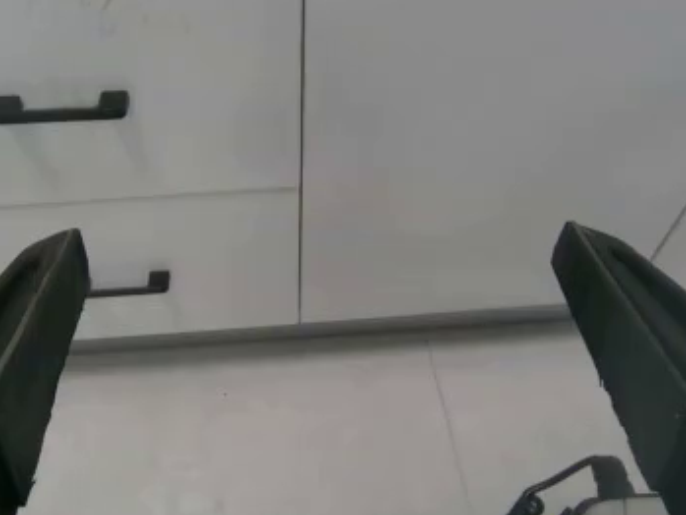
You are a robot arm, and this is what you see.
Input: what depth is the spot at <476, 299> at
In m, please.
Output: 0.754
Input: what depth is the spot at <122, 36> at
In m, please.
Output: 0.440
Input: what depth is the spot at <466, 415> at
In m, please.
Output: 0.804
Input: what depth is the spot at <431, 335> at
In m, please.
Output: 0.871
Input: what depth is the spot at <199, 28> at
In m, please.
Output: 0.446
